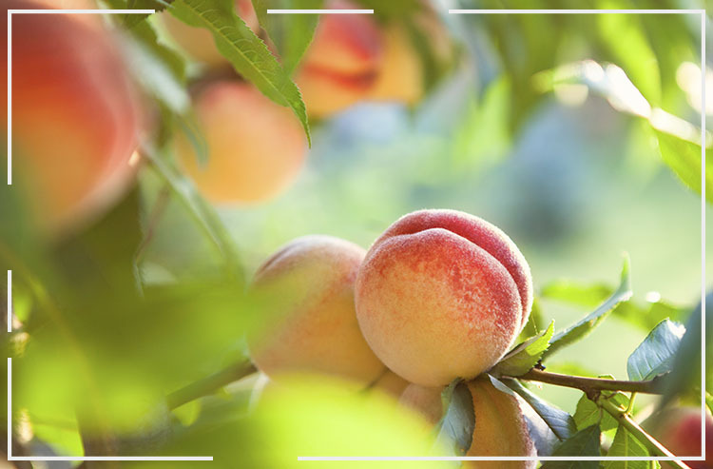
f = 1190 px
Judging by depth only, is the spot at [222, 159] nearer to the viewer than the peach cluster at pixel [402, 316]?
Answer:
Nope.
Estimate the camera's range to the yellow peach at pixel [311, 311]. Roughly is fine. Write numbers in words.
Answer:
Five hundred thirty-four millimetres.
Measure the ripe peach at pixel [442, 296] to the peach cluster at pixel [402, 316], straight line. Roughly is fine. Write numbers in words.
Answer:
Eighteen millimetres.
